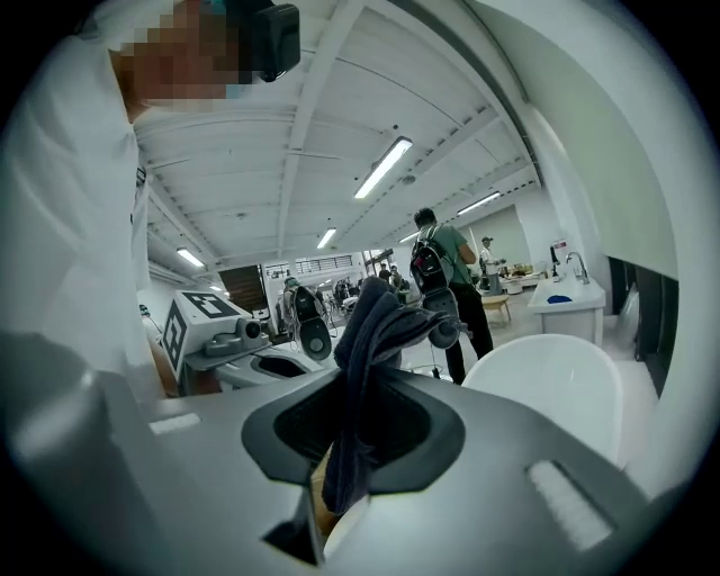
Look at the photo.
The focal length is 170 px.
[INFO] measured depth of the cloth at (372, 339): 0.3 feet
[INFO] measured depth of the surface at (385, 134): 5.5 feet
[INFO] measured depth of the surface at (237, 196): 7.0 feet
[INFO] measured depth of the surface at (430, 233): 4.3 feet
[INFO] measured depth of the surface at (321, 137): 5.2 feet
[INFO] measured depth of the surface at (459, 164): 7.7 feet
[INFO] the surface at (280, 144) vs the surface at (315, 196) farther: the surface at (315, 196)
